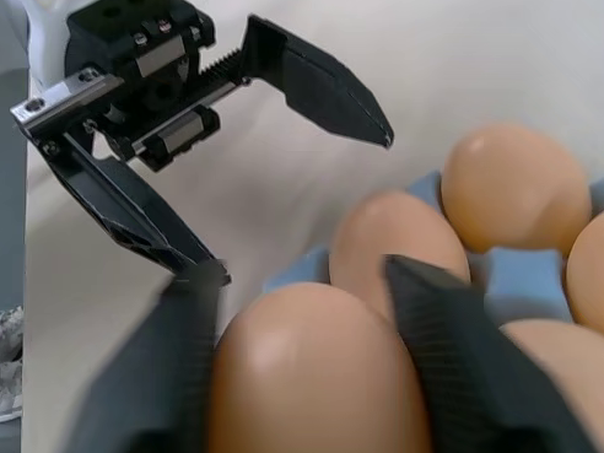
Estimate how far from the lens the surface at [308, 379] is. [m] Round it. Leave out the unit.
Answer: 0.07
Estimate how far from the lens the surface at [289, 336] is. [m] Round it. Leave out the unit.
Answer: 0.07
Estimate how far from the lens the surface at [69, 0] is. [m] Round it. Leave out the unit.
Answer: 0.16
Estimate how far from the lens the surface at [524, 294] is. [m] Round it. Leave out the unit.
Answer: 0.14
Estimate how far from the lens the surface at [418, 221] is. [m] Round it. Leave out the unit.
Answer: 0.15
